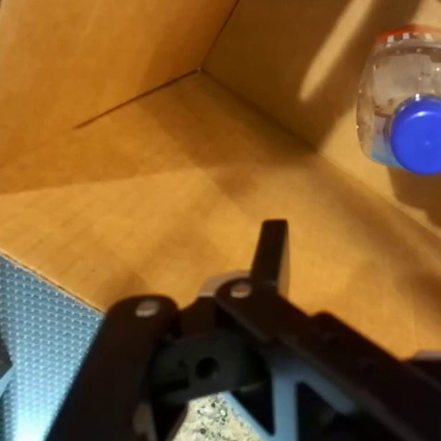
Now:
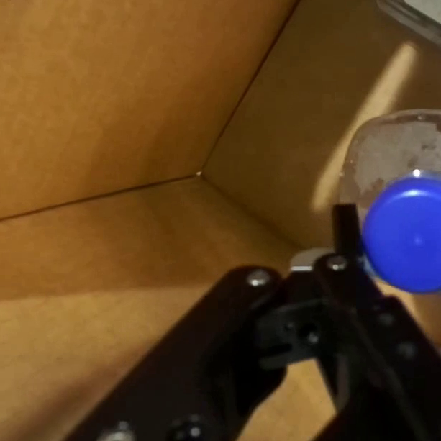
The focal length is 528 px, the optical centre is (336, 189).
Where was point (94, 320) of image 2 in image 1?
[183, 190]
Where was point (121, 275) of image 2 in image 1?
[184, 158]
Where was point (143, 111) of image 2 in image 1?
[177, 26]
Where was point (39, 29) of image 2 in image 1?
out of view
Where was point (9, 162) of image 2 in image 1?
[105, 77]
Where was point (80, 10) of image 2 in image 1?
out of view
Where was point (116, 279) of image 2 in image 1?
[183, 161]
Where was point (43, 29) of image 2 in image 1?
out of view
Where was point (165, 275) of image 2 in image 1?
[211, 157]
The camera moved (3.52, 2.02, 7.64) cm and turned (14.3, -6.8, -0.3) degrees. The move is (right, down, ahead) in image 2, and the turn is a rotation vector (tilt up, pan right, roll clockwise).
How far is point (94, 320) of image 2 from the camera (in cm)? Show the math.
In image 1: (183, 190)
Lens distortion: small
With the camera's turn undone = (183, 190) rotated by (-14.3, 6.8, 0.3) degrees = (245, 322)
Parallax in x = 245 - 94 = 151 px
Pixels from centre = 245 - 336 = -91 px
Depth = (focal length * move right - pixels from centre * move ahead) / parallax = (528 * 3.52 - (-91) * 7.64) / 151 = (1858.56 - (-695.24)) / 151 = 2553.8 / 151 = 16.9 cm
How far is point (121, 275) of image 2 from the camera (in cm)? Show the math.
In image 1: (184, 158)
Lens distortion: small
With the camera's turn undone = (184, 158) rotated by (-14.3, 6.8, 0.3) degrees = (248, 290)
Parallax in x = 248 - 121 = 127 px
Pixels from centre = 248 - 336 = -88 px
Depth = (focal length * move right - pixels from centre * move ahead) / parallax = (528 * 3.52 - (-88) * 7.64) / 127 = (1858.56 - (-672.32)) / 127 = 2530.88 / 127 = 19.9 cm
